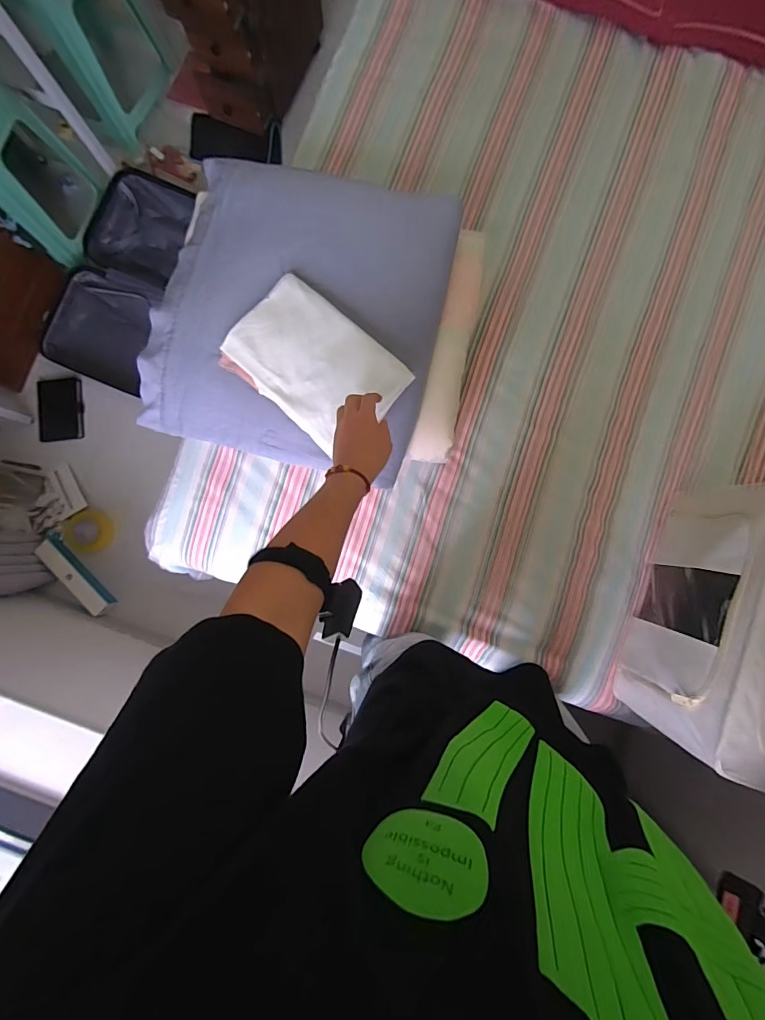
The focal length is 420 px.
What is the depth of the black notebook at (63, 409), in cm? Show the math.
Endpoints: (60, 377), (60, 441)
Physical size ≈ 23.0 cm
Size in pixels = 441 - 377 = 64 px
Distance from the camera = focal length · physical size / size in pixels = 420 · 23.0 / 64 = 150.9 cm
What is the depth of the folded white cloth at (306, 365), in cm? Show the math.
Endpoints: (255, 305), (380, 420)
Physical size ≈ 28.3 cm
Size in pixels = √((380 - 255)² + (420 - 305)²) = 170 px
Distance from the camera = focal length · physical size / size in pixels = 420 · 28.3 / 170 = 69.9 cm
